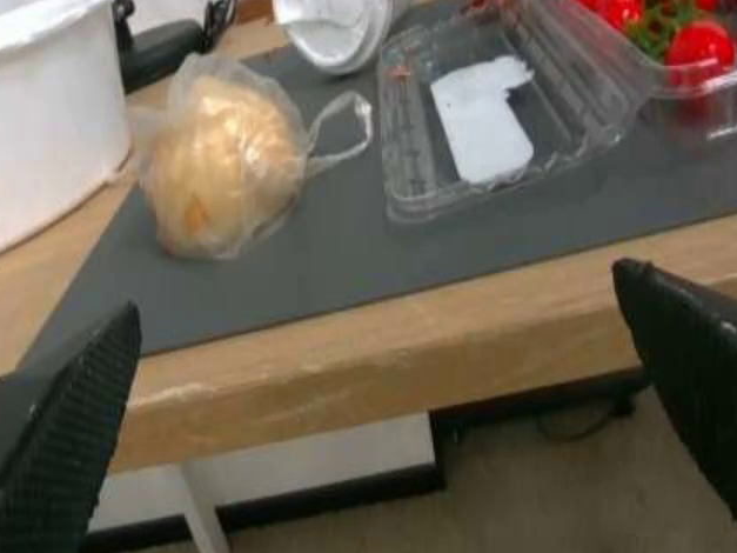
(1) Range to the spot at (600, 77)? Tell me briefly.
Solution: About 26.3 cm from the camera.
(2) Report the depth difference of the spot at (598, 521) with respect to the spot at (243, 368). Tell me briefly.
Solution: Something like 85.9 cm.
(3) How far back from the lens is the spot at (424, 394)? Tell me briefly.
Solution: Roughly 20.4 cm.
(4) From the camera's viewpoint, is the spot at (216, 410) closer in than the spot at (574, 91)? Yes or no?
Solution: Yes
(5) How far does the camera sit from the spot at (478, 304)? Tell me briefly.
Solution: Roughly 20.7 cm.
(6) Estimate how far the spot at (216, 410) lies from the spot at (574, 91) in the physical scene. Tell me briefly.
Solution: About 20.0 cm, straight-line.
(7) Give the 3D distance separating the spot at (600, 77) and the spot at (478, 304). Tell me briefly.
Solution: Roughly 11.4 cm.
